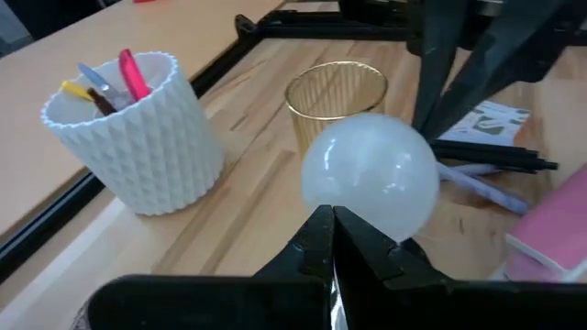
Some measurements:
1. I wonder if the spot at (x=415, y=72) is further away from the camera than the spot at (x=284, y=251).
yes
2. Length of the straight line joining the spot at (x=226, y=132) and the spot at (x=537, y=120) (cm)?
34.7
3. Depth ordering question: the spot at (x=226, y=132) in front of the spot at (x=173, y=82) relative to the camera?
no
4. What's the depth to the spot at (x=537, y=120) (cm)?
30.3
